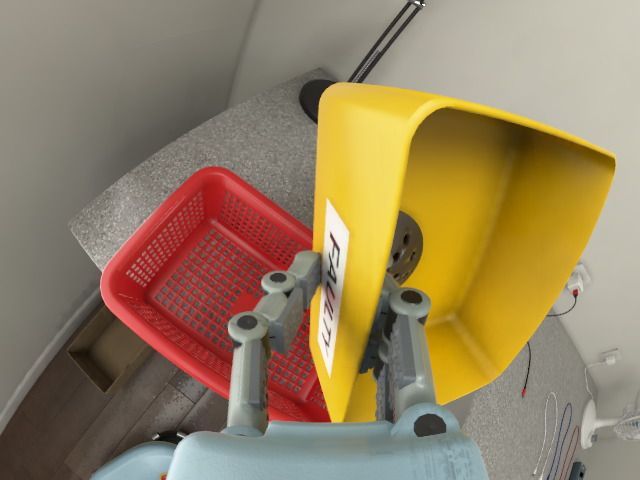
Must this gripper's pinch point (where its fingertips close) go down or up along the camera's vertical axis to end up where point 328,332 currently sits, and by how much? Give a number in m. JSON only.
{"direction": "down", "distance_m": 0.032}

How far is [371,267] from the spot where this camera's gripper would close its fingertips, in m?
0.064

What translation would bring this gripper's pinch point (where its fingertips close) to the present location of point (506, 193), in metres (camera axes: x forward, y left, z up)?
(0.034, -0.139, 0.052)

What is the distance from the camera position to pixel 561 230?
13.3cm

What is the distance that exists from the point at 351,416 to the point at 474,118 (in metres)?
0.217

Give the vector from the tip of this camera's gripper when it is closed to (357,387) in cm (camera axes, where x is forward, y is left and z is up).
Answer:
(4.9, -2.6, -9.5)

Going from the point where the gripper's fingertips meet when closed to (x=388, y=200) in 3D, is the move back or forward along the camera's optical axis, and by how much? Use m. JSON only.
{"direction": "back", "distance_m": 0.077}

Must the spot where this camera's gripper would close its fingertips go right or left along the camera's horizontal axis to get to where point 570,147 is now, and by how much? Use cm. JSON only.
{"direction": "right", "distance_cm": 15.0}

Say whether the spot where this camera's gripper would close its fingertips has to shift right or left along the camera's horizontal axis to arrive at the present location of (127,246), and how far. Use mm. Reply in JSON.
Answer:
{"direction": "left", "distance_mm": 184}

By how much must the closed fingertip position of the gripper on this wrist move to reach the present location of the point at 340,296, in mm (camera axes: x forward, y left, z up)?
(-28, -6, -6)

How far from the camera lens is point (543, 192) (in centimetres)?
14.5

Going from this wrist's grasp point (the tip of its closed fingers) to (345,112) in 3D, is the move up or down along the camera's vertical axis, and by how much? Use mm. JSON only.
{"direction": "up", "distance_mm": 61}

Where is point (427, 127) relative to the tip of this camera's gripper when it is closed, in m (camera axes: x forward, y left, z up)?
(-0.001, -0.059, 0.081)

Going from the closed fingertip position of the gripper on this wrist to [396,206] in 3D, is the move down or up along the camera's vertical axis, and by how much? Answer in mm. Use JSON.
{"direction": "up", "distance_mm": 25}

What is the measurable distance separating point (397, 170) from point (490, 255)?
0.188 meters

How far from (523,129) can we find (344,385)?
7.85 inches

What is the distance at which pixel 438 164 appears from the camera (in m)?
0.158

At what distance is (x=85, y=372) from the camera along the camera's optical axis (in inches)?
25.90

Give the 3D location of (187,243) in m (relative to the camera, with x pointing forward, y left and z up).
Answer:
(0.320, 0.163, -0.004)

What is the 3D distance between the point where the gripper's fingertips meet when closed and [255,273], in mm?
215
